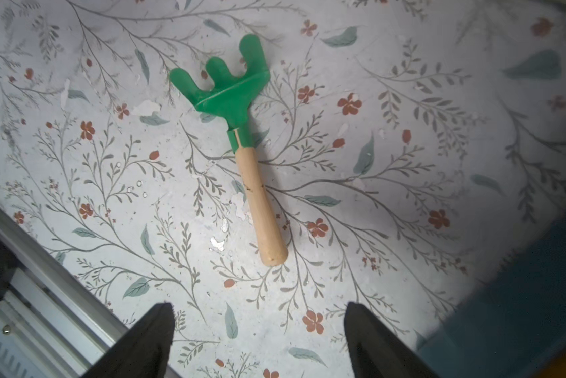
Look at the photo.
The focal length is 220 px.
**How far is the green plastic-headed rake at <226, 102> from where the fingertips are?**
Around 156 mm, I'd say.

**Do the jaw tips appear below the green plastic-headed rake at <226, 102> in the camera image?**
Yes.

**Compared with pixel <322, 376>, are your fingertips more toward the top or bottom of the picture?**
The fingertips are nearer the top of the picture than pixel <322, 376>.

